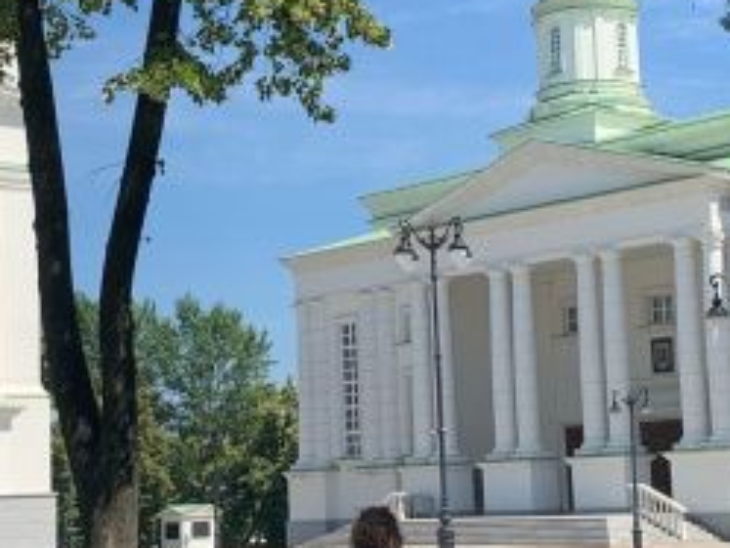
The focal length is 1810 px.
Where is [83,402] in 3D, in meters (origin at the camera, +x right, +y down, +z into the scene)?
(-1.68, 0.77, 10.90)

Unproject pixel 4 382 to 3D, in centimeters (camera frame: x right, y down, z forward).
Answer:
(-787, 237, 3987)

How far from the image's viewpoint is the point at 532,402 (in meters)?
59.5

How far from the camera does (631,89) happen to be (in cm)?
6742

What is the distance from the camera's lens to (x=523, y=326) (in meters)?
59.6

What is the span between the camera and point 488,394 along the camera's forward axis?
66.0m

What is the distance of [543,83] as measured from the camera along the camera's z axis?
224 feet

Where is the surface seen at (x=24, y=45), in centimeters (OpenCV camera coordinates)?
(-211, -142, 1129)

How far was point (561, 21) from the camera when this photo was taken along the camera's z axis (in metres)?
68.1

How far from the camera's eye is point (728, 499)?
51.1 meters

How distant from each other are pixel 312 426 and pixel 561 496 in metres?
13.2

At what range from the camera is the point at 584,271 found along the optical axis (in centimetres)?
5714

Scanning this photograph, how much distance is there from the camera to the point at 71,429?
1087 cm
